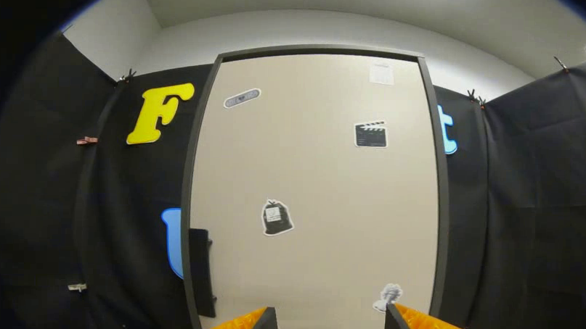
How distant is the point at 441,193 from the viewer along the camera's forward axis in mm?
286

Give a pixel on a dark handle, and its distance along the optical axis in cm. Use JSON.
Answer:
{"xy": [201, 270], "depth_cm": 28.2}

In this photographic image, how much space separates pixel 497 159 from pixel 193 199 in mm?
1013

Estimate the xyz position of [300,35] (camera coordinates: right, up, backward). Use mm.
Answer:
(5, 734, -1003)

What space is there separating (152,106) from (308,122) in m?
0.901

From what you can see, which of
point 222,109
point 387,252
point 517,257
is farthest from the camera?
point 517,257

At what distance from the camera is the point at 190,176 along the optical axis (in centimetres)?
33.5

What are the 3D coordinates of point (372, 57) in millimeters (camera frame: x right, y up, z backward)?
(121, 214, -349)

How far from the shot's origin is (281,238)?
29.5 cm

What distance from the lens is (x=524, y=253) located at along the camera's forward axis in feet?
1.495

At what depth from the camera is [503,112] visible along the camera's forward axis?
676 millimetres

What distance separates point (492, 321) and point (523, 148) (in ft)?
2.530

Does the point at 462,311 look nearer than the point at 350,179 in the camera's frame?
No

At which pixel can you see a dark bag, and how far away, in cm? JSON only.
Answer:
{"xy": [277, 218], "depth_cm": 30.2}

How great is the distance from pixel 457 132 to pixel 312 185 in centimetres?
79.6

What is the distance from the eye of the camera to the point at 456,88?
0.885 m

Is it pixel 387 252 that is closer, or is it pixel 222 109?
pixel 387 252

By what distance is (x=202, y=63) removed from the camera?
96.9cm

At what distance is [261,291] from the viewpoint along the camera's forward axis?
0.906 feet

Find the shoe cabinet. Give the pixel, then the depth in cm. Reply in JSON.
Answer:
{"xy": [315, 227], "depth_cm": 29.3}
